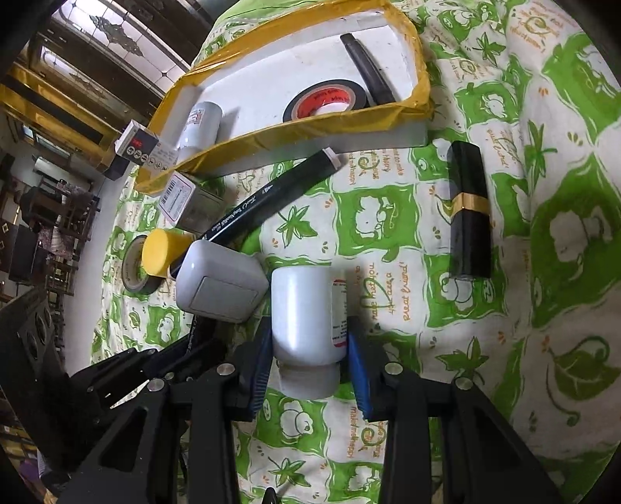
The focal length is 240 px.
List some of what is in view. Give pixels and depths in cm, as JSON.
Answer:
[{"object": "tape roll", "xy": [326, 101], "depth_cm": 15.1}, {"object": "white pill bottle", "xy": [306, 310], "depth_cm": 9.8}, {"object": "black lipstick", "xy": [468, 209], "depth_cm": 9.3}, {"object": "dark pen", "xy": [369, 69], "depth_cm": 13.1}]

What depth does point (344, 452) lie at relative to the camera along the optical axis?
0.319ft

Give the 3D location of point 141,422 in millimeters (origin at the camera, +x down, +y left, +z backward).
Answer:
(53, 55, -49)

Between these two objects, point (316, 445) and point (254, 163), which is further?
point (254, 163)

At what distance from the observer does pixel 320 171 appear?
0.134 m

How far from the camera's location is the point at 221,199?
0.173 meters

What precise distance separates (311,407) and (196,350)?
79mm

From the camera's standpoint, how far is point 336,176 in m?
0.136

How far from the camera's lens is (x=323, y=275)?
10.2 cm

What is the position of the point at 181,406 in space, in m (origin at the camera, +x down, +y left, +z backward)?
(0.050, 0.044, -0.062)

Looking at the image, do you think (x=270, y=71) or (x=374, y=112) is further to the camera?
(x=270, y=71)

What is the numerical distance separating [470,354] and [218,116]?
0.890ft

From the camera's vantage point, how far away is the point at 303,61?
18.3 cm

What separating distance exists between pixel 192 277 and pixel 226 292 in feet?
0.069

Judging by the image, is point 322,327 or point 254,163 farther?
point 254,163

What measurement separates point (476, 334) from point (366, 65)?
0.634 feet

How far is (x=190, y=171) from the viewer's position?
0.169 meters

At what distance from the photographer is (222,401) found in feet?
0.208
